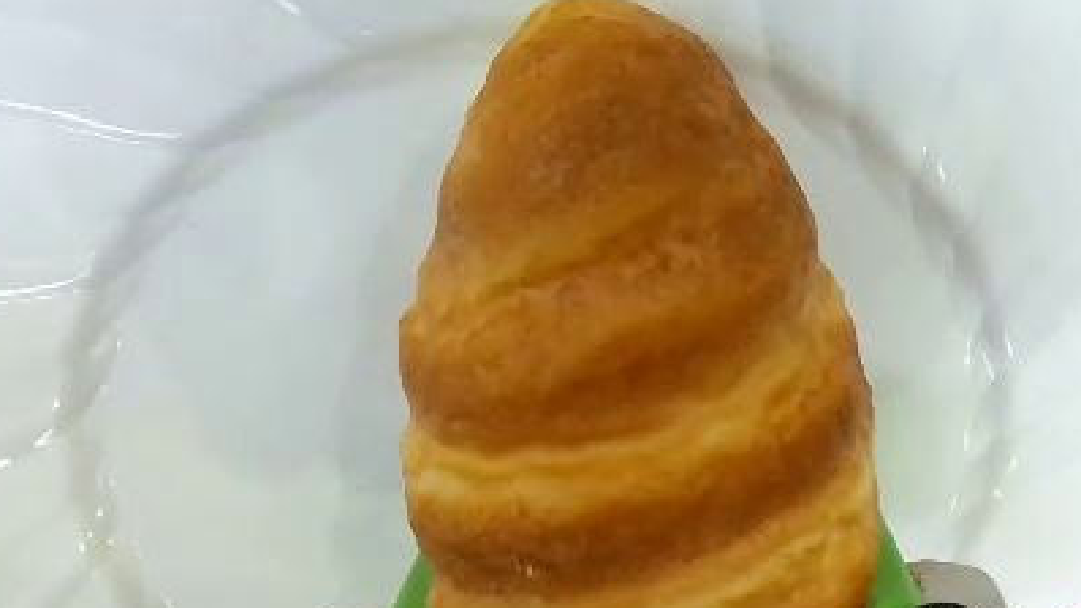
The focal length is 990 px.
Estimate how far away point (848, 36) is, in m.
0.11
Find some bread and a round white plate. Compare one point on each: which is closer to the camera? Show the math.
Bread: pixel (642, 470), depth: about 9.8 cm
Round white plate: pixel (134, 226), depth: about 11.8 cm
Compare the depths: 9.8 < 11.8
Closer to the camera: bread
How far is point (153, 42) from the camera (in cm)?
10.7
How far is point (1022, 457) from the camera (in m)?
0.14
